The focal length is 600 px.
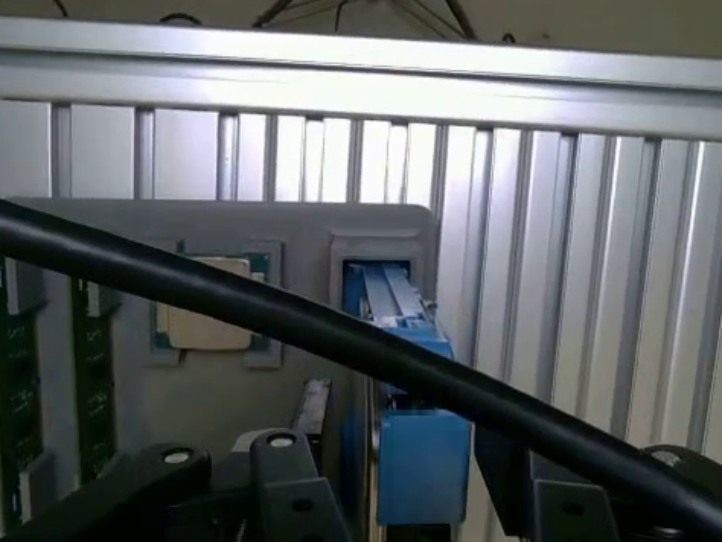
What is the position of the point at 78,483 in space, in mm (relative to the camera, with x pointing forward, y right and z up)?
(269, -126, -95)

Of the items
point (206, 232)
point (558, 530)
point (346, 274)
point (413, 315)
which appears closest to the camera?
point (558, 530)

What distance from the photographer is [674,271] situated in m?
0.293

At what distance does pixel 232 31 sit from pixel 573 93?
0.532 ft

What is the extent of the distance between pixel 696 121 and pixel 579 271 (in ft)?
0.296

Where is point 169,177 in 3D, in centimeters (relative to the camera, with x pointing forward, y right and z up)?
(28.1, -9.0, 4.4)

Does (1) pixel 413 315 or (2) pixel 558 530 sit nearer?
(2) pixel 558 530

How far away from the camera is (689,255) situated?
0.291 m

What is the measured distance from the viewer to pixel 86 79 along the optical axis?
0.274m

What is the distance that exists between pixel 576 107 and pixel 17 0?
116.2 centimetres

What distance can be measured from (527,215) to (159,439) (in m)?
0.209

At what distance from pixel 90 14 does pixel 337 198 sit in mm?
1035

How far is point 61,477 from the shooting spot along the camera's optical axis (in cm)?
29.2

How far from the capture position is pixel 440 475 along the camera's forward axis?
0.133 meters

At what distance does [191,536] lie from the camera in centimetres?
9.5

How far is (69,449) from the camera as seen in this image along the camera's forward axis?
0.956 ft

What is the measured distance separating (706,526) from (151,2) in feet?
3.979

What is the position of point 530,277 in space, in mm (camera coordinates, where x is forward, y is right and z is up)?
(292, 82, -3)

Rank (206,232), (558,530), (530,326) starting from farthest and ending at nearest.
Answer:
(530,326), (206,232), (558,530)

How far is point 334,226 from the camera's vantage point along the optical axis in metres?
0.279

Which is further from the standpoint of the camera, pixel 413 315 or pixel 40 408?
pixel 40 408

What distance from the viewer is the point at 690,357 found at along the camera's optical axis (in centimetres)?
30.0
